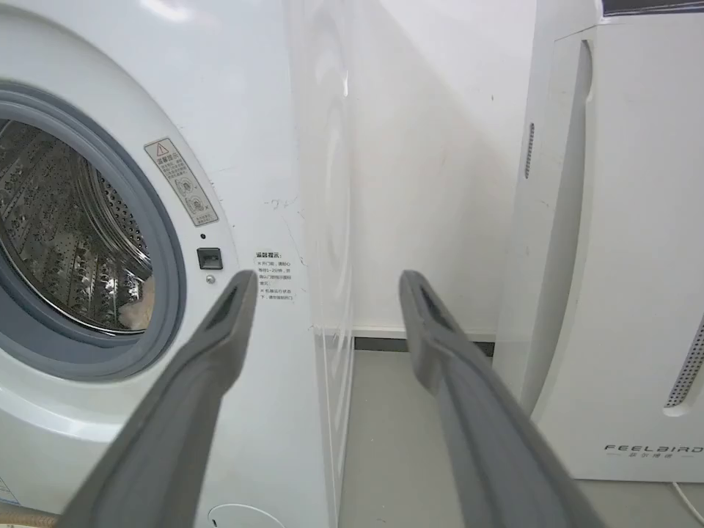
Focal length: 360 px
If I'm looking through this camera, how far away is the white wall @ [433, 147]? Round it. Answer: 75 centimetres.
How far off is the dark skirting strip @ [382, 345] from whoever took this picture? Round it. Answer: 96 centimetres.
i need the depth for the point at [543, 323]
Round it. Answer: 54 centimetres.
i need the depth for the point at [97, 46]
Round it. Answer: 25 centimetres.
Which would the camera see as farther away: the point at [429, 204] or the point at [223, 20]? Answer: The point at [429, 204].
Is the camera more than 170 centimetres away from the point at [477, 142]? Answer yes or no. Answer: No.
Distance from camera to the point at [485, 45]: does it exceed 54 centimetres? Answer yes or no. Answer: Yes.
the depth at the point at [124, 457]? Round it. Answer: 6 centimetres.
